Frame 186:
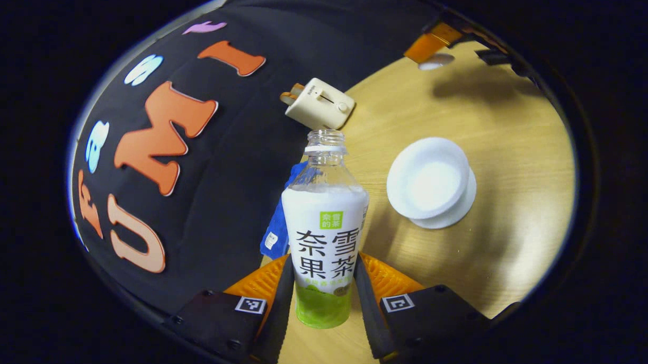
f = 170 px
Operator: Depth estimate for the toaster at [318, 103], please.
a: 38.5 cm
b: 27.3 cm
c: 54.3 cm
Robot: a
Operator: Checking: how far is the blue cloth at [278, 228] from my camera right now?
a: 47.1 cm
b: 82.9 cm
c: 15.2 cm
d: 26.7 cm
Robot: a
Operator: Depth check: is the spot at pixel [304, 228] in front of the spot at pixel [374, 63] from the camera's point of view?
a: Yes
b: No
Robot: a
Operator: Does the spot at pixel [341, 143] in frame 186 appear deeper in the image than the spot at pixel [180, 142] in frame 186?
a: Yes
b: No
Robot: b
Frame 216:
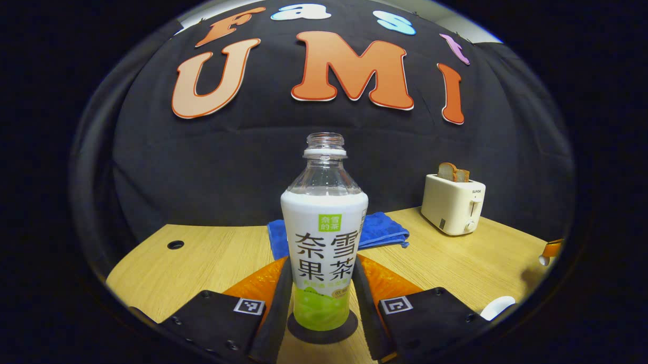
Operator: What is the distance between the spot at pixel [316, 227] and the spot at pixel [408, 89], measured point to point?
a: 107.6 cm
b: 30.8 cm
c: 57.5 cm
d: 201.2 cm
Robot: c
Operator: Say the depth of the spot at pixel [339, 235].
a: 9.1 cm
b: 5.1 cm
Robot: a
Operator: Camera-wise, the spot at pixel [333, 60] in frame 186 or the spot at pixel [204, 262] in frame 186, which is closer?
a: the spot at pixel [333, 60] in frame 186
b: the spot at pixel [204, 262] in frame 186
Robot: b
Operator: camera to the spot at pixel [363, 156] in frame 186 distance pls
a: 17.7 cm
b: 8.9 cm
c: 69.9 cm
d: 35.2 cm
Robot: d
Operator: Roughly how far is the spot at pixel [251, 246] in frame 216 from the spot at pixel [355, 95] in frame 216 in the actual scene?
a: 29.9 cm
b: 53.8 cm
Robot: b
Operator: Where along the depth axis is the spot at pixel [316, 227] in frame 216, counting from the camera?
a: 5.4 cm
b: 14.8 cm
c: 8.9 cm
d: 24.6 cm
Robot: c
